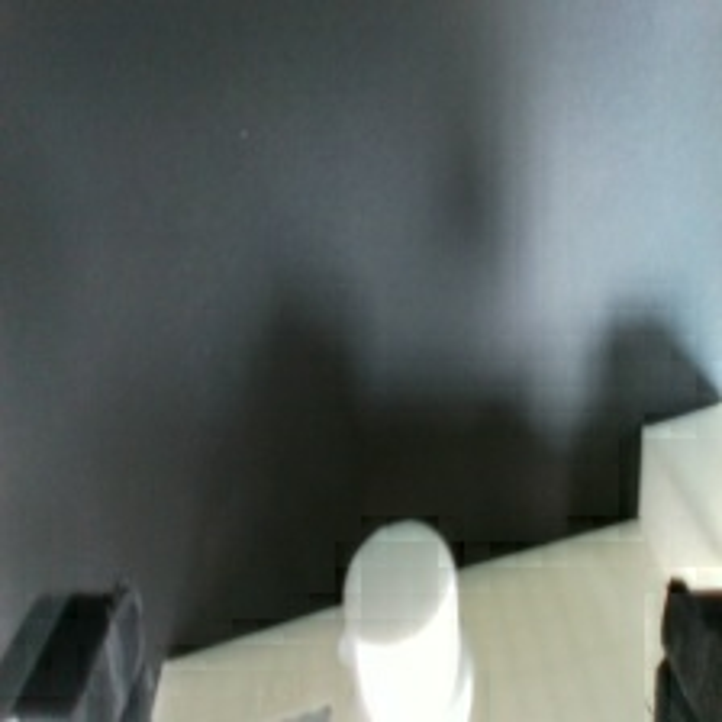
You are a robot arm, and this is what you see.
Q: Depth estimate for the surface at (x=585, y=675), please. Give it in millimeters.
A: 105 mm
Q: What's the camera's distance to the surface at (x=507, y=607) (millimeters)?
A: 119 mm
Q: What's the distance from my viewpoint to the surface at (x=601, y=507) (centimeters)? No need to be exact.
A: 13 cm
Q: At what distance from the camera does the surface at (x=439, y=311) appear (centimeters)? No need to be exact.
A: 11 cm
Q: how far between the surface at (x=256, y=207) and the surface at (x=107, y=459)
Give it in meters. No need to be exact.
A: 0.05 m
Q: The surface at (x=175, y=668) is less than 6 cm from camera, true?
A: No
